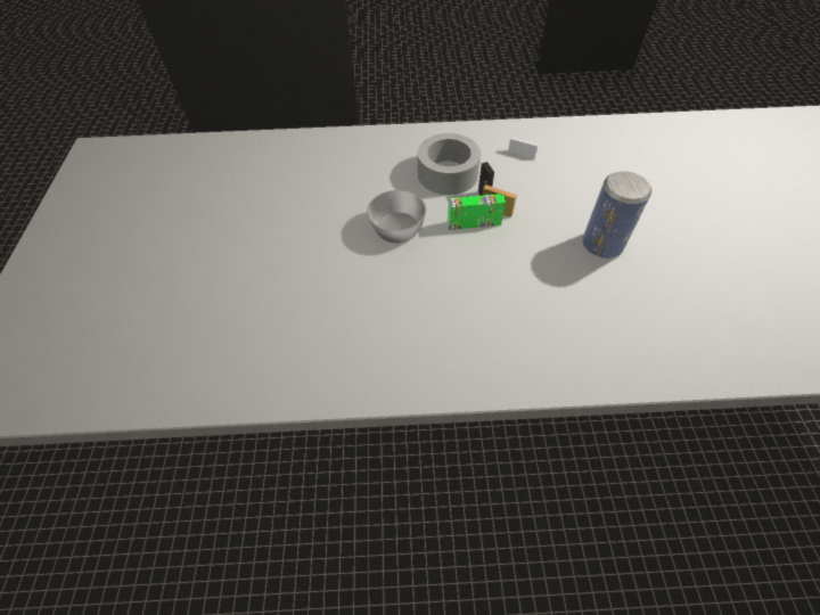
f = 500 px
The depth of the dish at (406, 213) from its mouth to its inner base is 3.7cm.
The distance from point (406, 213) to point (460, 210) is 10.3cm.
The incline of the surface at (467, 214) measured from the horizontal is 90 deg.
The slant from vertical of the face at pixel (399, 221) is 90 deg.
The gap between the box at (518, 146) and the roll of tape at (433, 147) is 7.5cm.
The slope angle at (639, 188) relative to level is 0 deg.
